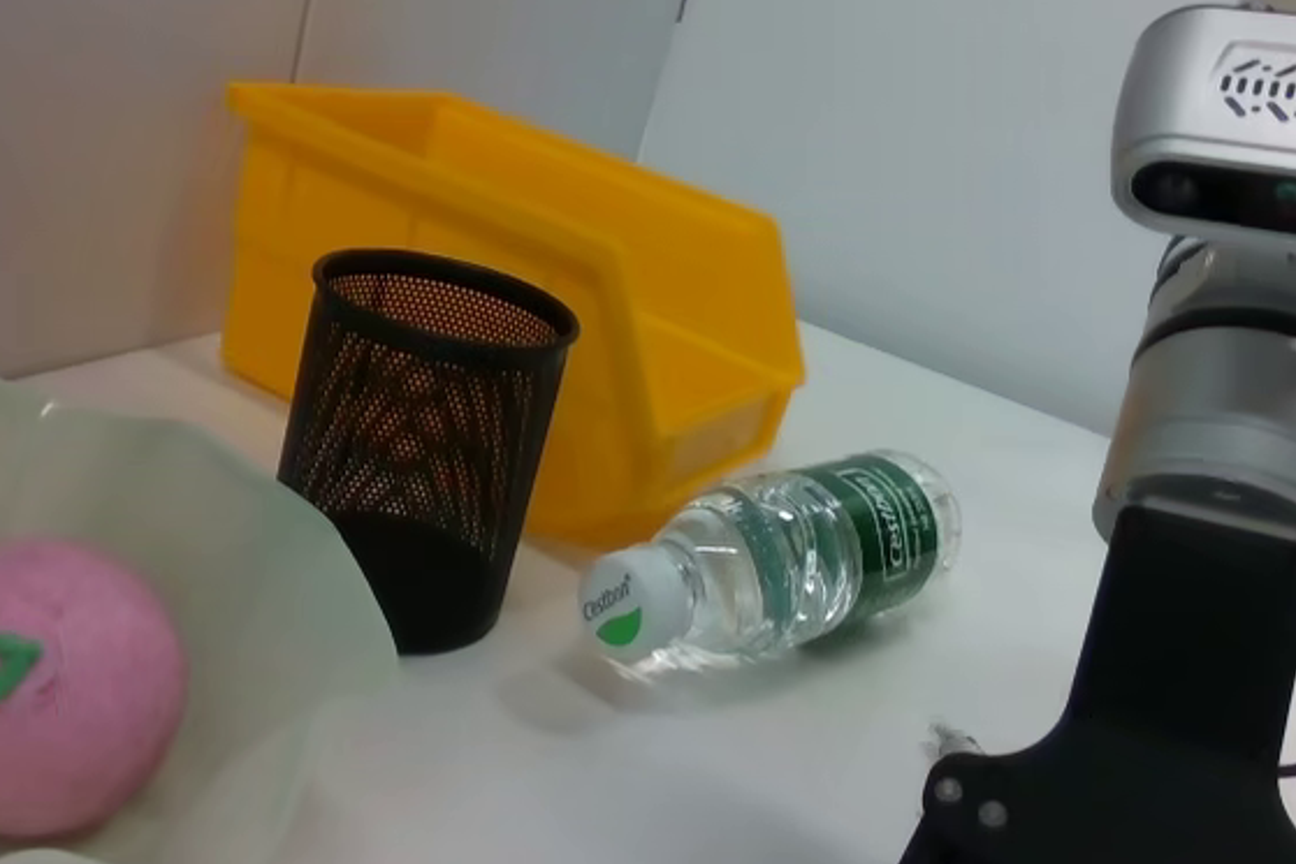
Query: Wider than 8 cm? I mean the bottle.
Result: no
